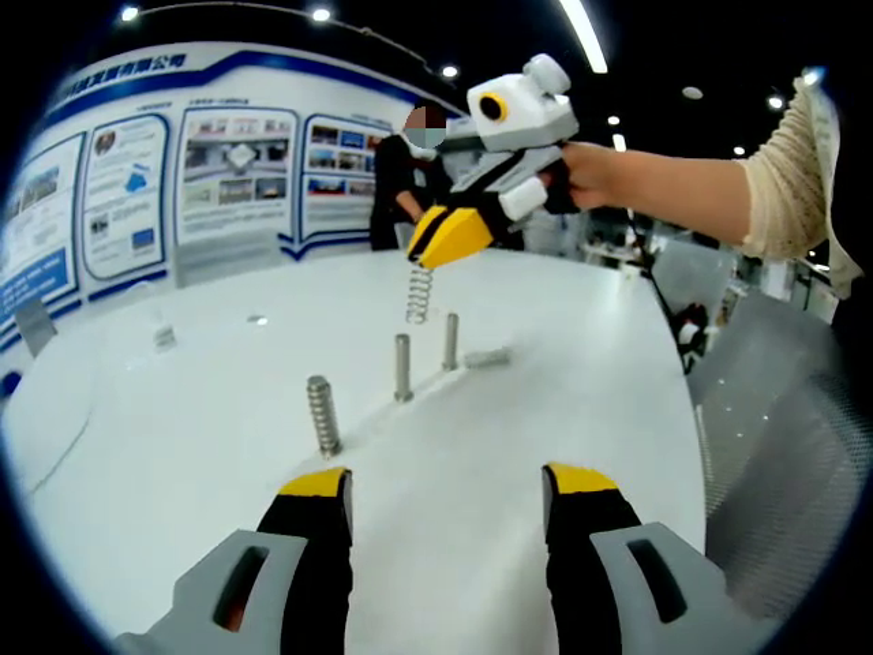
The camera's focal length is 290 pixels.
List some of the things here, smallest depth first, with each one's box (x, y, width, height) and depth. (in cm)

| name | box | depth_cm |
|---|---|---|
| metal peg | [307, 375, 34, 83] | 15.8 |
| metal peg | [394, 334, 19, 69] | 22.3 |
| metal peg | [442, 312, 18, 59] | 29.4 |
| blue white poster board | [300, 115, 90, 125] | 211.9 |

